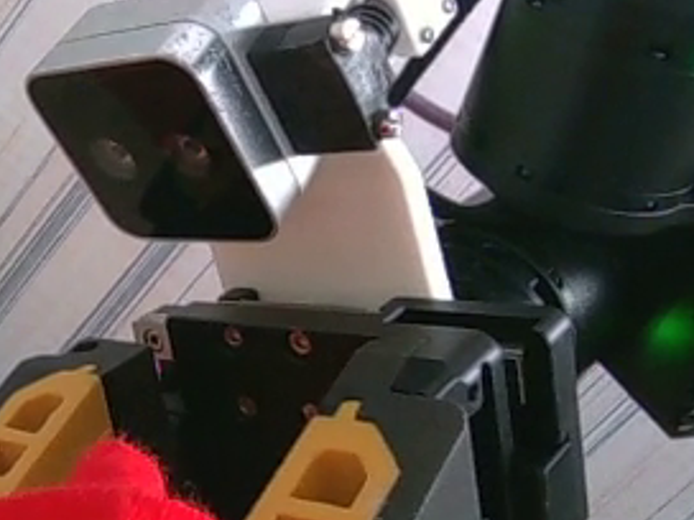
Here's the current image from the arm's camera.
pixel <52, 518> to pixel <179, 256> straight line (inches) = 25.6
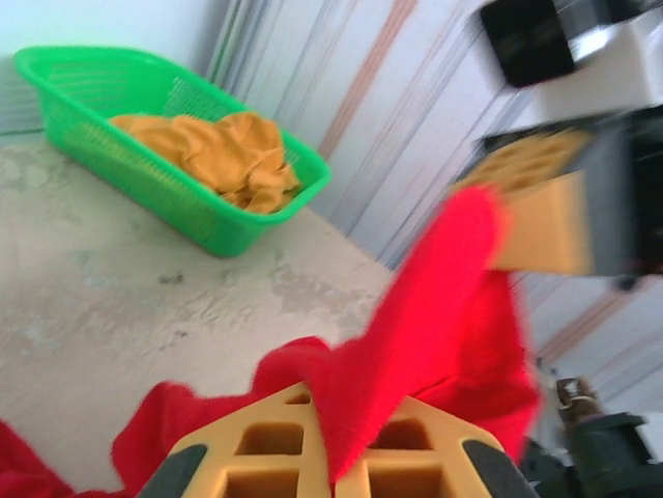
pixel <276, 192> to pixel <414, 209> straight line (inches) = 11.5
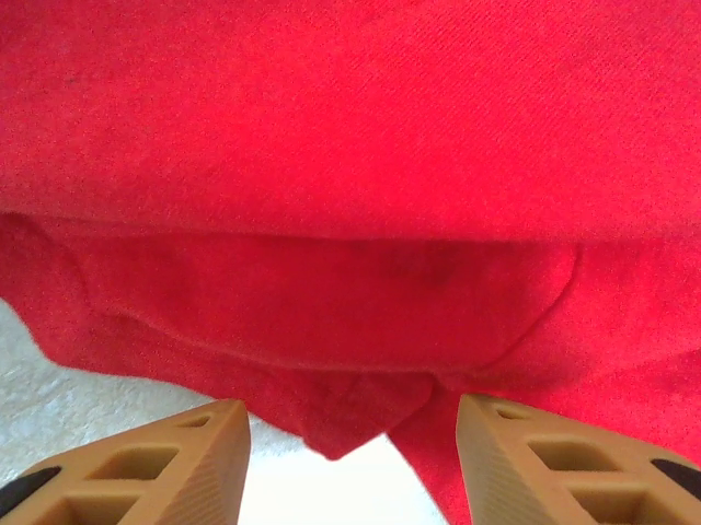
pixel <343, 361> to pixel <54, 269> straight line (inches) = 2.9
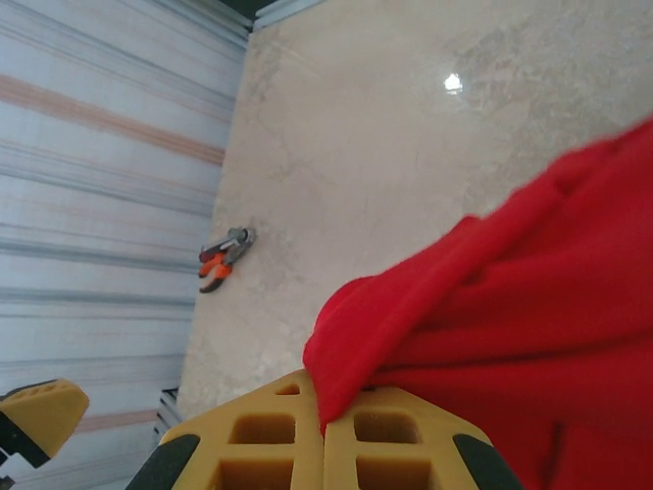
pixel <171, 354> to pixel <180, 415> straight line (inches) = 4.8
